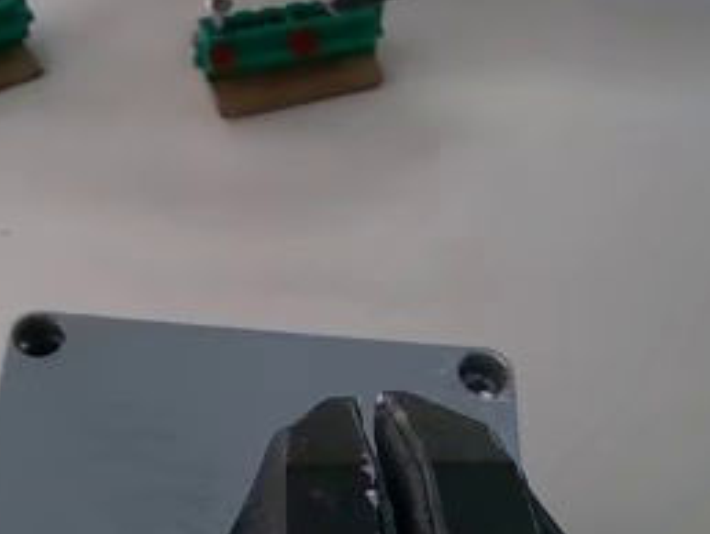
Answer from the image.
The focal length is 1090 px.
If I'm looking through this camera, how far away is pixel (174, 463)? 5.8 inches
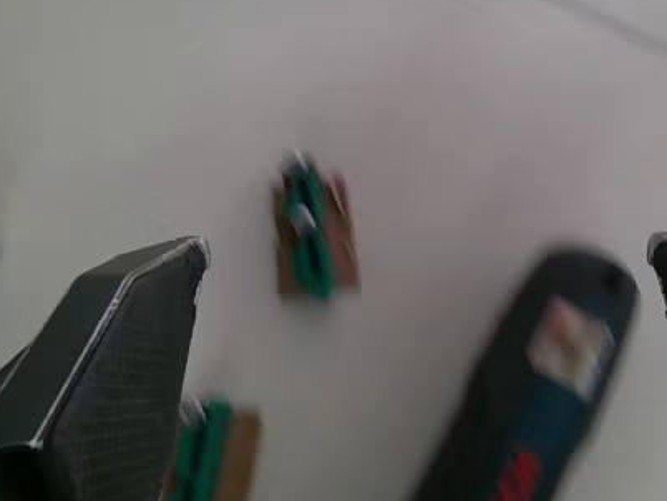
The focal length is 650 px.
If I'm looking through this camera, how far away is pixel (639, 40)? 9.4 inches
